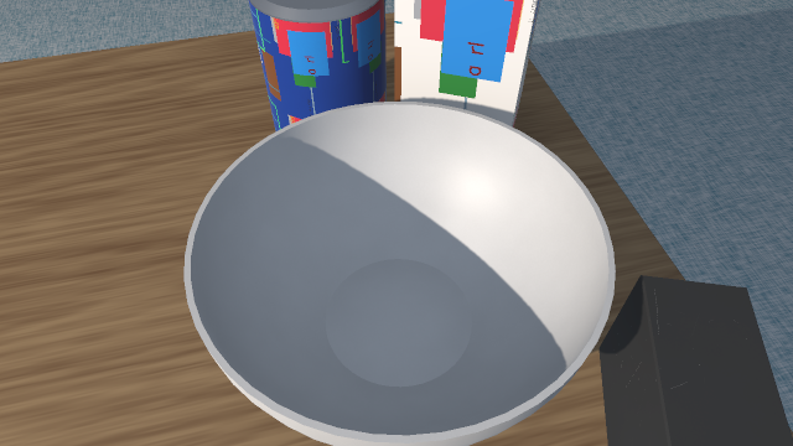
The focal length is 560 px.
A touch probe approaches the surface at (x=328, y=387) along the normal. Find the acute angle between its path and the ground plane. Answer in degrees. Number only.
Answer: 51
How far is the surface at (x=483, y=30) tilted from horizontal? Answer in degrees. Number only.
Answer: 90
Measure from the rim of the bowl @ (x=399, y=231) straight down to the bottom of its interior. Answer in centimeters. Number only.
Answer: 6.9
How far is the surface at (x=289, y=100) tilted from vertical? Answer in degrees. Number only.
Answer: 0
